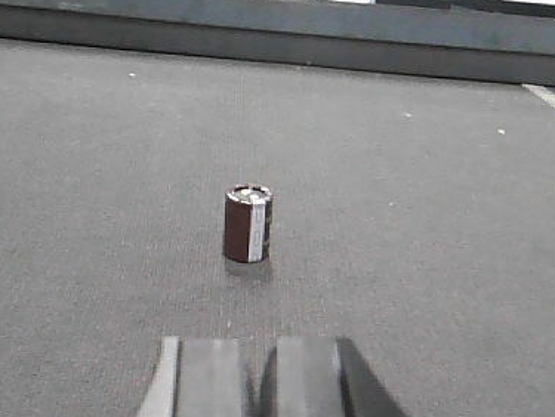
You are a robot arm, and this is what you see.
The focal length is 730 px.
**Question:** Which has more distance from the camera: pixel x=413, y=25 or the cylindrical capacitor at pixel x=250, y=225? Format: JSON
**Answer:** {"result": "pixel x=413, y=25"}

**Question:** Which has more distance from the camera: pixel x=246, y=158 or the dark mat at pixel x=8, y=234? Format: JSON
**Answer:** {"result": "pixel x=246, y=158"}

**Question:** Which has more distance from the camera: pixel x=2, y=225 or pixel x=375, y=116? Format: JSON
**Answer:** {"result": "pixel x=375, y=116"}

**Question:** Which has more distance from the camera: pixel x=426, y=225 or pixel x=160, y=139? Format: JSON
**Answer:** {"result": "pixel x=160, y=139"}

